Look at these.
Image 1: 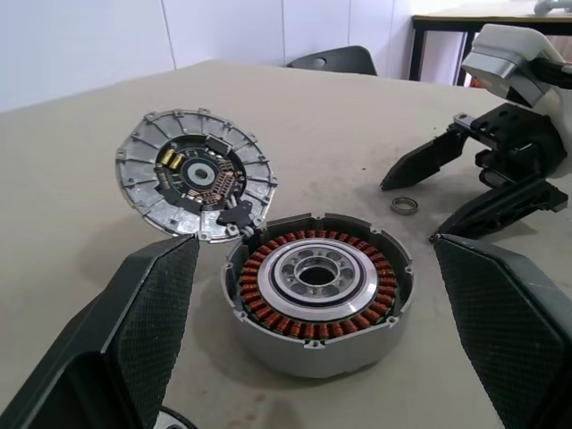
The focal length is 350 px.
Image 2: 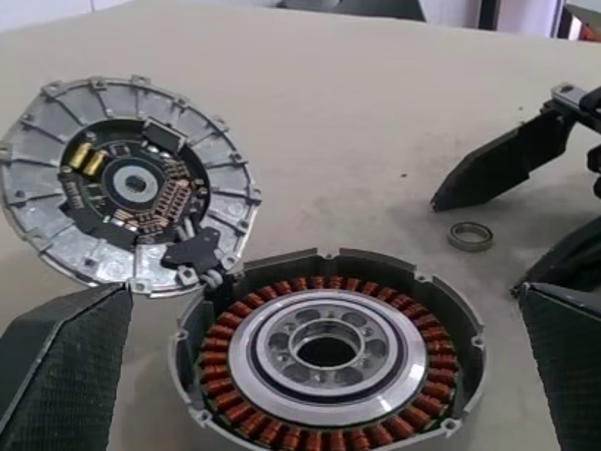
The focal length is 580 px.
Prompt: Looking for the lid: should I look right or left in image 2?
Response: Left

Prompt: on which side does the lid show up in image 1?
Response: Left

